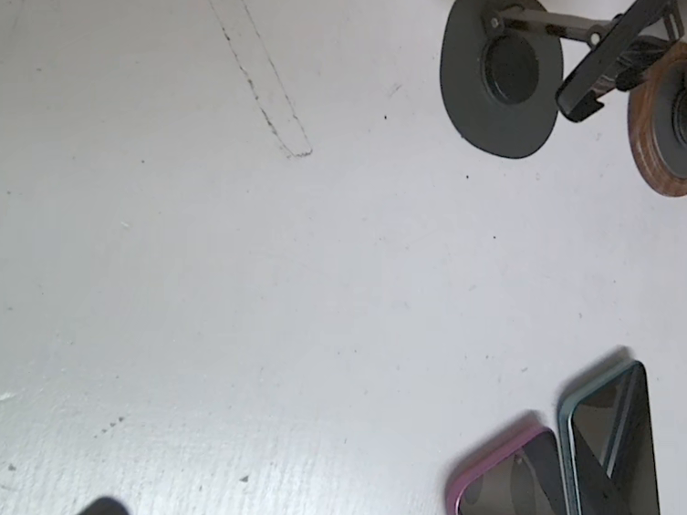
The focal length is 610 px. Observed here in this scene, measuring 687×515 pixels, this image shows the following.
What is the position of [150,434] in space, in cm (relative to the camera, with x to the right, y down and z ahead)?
(-6.5, 5.7, 23.5)

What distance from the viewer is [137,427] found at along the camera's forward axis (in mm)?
233

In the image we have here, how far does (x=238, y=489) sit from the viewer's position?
25.3 cm

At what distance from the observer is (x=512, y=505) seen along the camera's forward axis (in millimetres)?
312

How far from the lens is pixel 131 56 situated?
21.7 cm

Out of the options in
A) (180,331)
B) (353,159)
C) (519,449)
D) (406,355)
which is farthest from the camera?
(519,449)

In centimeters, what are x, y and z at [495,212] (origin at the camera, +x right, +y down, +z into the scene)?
(7.8, -2.1, 29.8)

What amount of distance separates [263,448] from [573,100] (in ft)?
0.58

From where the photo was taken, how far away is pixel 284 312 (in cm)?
25.3

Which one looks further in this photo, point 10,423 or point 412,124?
point 412,124

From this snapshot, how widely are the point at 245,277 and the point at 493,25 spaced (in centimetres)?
15.6

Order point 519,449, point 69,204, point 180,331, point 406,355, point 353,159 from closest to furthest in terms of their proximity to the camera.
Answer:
1. point 69,204
2. point 180,331
3. point 353,159
4. point 406,355
5. point 519,449

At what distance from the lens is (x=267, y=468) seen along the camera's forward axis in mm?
257

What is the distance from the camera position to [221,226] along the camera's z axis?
0.24 metres

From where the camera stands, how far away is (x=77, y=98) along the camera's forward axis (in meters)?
0.21

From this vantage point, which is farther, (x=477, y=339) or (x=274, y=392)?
(x=477, y=339)

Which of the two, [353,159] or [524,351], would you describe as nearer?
[353,159]

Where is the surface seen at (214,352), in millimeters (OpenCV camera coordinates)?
(-45, 32, 242)

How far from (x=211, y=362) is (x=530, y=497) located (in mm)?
182

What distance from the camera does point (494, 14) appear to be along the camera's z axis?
0.888ft

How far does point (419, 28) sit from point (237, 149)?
0.322ft

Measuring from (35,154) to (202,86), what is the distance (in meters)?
0.06

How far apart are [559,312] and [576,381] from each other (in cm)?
4.1
